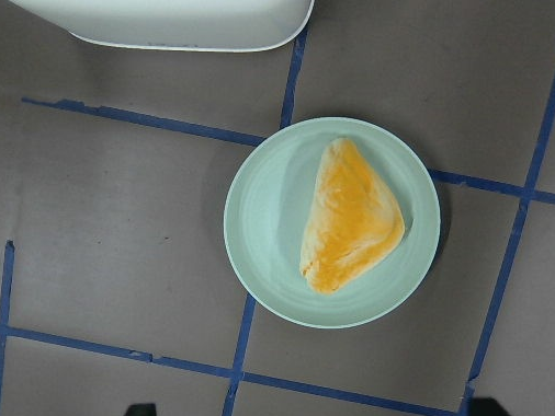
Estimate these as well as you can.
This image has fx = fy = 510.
What's the z-distance of the spot at pixel x=71, y=76 from the camera? Tell me briefly.

Roughly 475 mm from the viewpoint.

What's the z-distance of the spot at pixel x=222, y=209 from the camera? Tell me briefly.

Roughly 492 mm from the viewpoint.

What's the z-distance of the spot at pixel x=365, y=364 from the camera? Tell me briefly.

Roughly 512 mm from the viewpoint.

What's the z-distance of the spot at pixel x=396, y=379 from the camera? Tell me briefly.

Roughly 514 mm from the viewpoint.

What's the z-distance of the spot at pixel x=498, y=111 from the camera? Tell me briefly.

Roughly 471 mm from the viewpoint.

